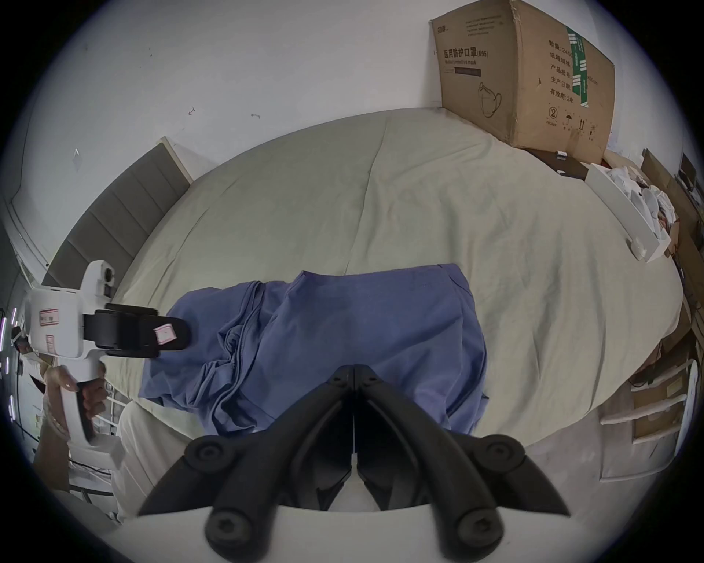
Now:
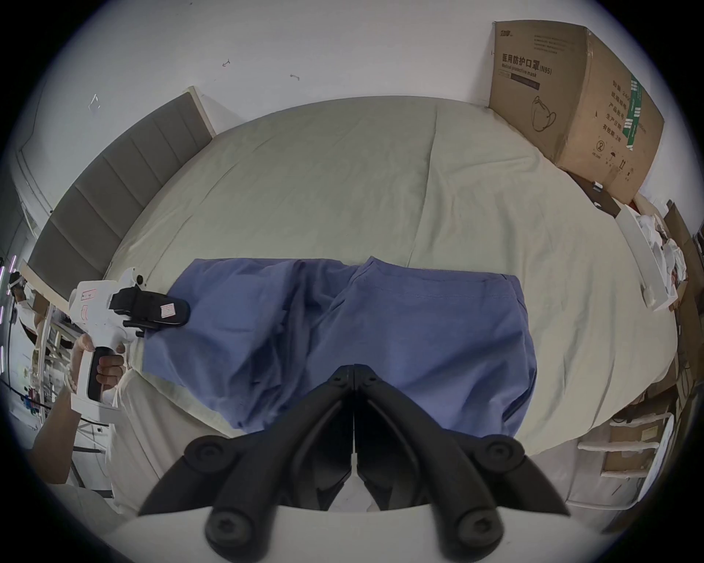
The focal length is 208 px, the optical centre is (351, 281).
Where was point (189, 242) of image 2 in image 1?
[171, 284]
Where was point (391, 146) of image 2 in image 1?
[338, 167]
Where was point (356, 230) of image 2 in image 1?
[301, 252]
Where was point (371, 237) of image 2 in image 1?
[313, 255]
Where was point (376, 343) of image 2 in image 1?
[310, 348]
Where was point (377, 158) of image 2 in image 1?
[324, 181]
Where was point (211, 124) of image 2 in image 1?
[187, 172]
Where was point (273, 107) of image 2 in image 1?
[241, 147]
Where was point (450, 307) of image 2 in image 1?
[378, 305]
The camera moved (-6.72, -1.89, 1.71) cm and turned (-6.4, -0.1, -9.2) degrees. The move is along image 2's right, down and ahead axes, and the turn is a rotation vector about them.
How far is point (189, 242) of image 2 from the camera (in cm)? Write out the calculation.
Same point in image 1: (171, 284)
Lens distortion: too large to triangulate
Estimated depth ≈ 31.7 cm
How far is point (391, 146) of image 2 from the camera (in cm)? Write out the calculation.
Same point in image 1: (338, 167)
Lens distortion: too large to triangulate
Estimated depth ≈ 37.5 cm
